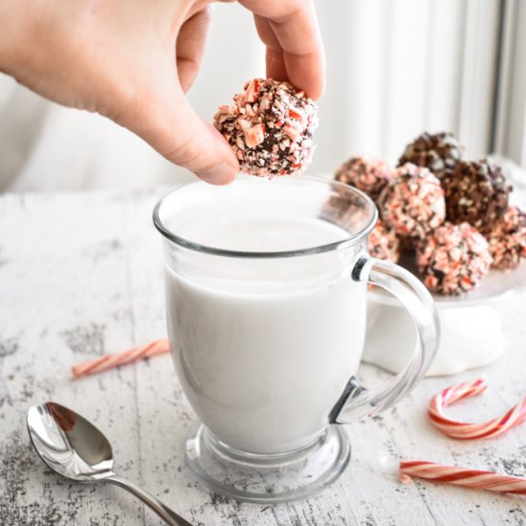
In this image, the depth of the peppermint truffle at pixel [270, 127] is roughly 0.47 m.
Weighing the truffle on stand at pixel [412, 202] against the glass mug at pixel [277, 328] for camera distance, the nearer is the glass mug.
As the crow flies, the peppermint truffle at pixel [270, 127] to the truffle on stand at pixel [412, 202] is 0.11 m.
The distance from the camera to the spoon bowl at pixel [69, 443] is 0.50 m.
The camera is separated from point [46, 273] by 0.67 m.
Measured from the camera, point [253, 3] is 0.45 m away.
The 3D distance between the spoon bowl at pixel [69, 443] and the glass mug at pixel [277, 328] comes to 0.11 m.
